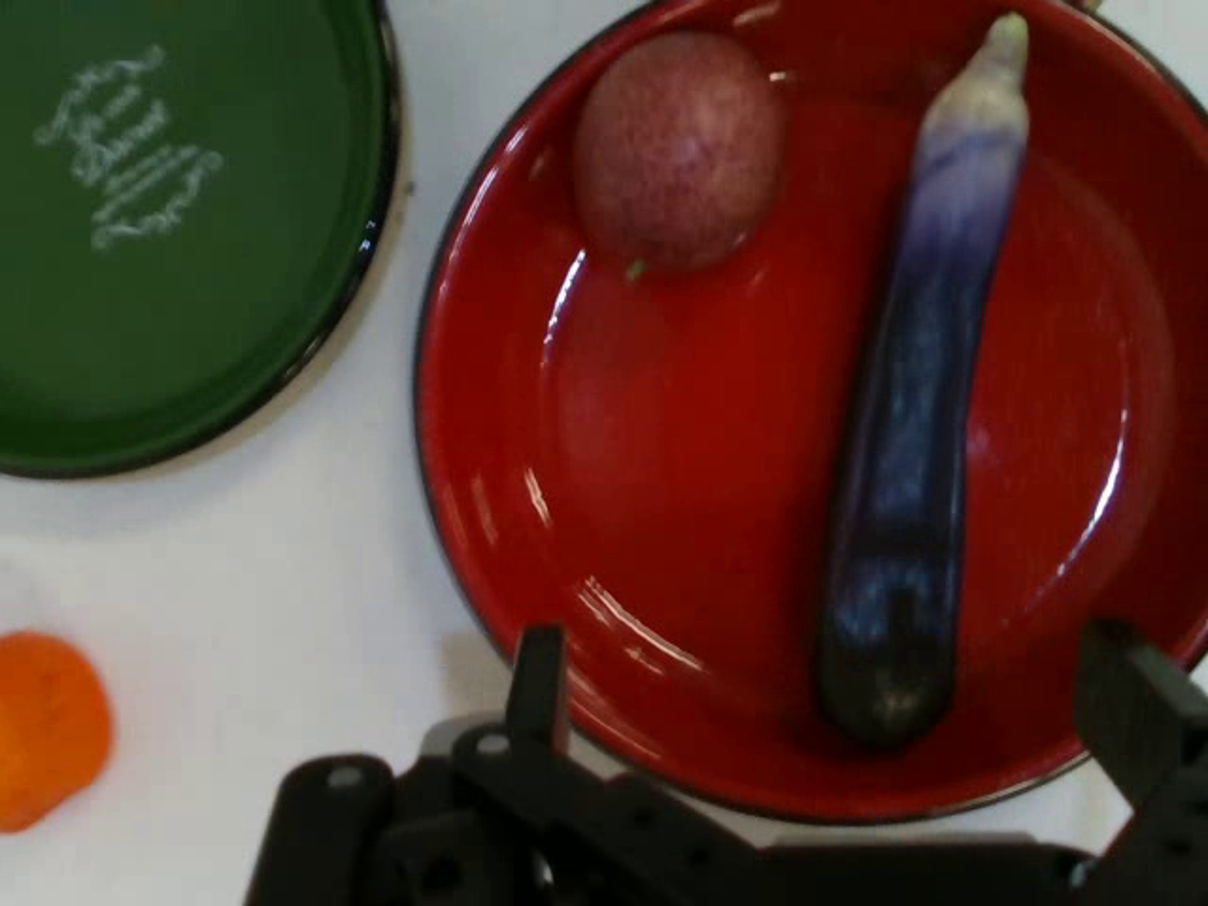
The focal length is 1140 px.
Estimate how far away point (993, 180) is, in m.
0.31
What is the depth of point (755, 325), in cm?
36.0
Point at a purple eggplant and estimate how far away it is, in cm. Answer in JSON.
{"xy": [925, 435], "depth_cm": 32.2}
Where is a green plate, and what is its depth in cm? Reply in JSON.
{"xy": [172, 284], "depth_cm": 39.1}
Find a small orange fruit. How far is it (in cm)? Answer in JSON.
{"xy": [48, 725], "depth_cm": 36.3}
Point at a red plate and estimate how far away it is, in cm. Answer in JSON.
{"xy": [474, 474], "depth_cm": 35.1}
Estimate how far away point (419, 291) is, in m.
0.38
